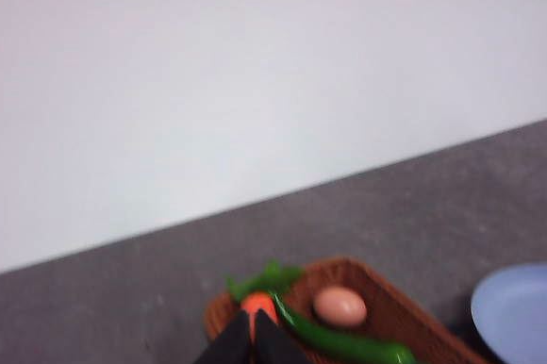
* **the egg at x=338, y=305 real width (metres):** 0.058
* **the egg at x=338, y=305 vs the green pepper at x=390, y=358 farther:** egg
